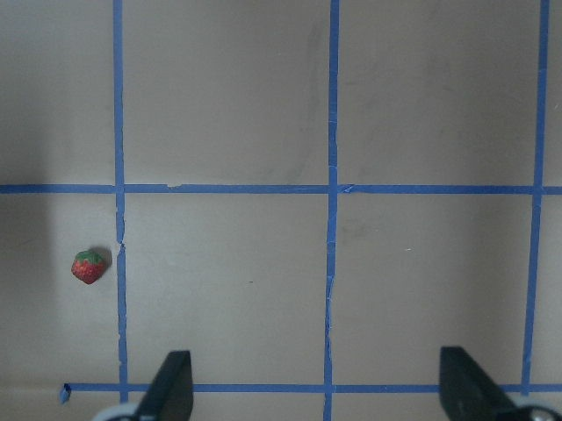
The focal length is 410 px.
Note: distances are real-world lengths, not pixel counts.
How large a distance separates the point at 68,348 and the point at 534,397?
0.56 metres

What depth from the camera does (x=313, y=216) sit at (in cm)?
46.7

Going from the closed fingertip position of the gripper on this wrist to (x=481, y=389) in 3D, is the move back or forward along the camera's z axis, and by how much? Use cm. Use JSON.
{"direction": "back", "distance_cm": 4.5}

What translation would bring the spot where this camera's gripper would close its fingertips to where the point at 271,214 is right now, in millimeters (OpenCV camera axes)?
(-24, -55, 307)

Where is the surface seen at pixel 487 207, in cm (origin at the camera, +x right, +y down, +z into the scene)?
(23.6, -0.5, 46.7)

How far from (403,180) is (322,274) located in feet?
0.47

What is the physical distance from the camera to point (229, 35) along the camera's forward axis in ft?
1.48

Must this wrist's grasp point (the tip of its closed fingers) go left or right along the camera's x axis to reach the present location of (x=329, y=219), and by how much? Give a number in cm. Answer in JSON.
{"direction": "right", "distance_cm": 4.2}

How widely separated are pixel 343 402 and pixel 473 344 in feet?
0.55

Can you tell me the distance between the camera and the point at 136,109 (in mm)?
458

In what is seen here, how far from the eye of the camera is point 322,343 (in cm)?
47.8

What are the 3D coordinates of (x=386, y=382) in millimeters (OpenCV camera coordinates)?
(124, 203, 482)

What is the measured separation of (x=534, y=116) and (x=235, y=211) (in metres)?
0.35

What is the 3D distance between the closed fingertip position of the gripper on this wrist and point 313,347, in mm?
335

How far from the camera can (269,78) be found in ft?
1.49

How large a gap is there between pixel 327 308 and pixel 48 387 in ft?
1.12

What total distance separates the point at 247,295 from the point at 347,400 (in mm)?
174

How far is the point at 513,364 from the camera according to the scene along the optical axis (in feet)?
1.58

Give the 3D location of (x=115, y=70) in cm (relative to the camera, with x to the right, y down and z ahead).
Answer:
(-18.6, -15.8, 45.5)

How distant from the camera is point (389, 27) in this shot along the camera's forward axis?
451mm

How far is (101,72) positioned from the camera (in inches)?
17.90

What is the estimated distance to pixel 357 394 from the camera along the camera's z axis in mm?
483
